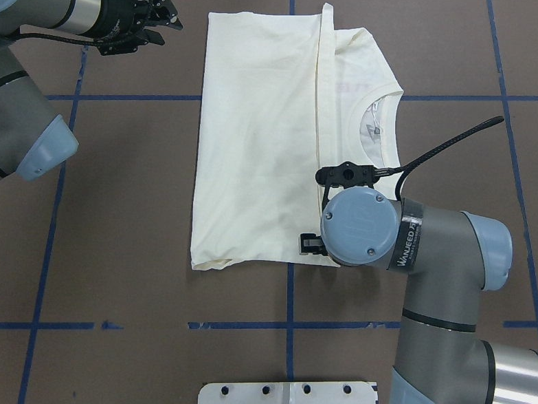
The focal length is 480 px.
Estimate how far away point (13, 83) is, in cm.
53.6
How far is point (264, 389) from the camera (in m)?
0.71
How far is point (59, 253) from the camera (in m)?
0.79
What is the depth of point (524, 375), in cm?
46.5
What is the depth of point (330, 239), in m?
0.48
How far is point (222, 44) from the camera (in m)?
0.92
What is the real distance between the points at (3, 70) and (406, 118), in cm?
63.4
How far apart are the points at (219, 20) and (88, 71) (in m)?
0.27
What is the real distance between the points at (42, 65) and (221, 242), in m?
0.50
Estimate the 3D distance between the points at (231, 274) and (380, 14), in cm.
58.2
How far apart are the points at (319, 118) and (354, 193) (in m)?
0.41
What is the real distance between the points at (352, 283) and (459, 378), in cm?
32.9
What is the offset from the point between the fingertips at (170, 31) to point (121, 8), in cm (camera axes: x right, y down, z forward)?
-1.8, 1.1, -15.5
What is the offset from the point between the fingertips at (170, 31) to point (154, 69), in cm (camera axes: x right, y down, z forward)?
-7.3, 3.2, 15.8
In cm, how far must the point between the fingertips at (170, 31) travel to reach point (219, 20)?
19.5
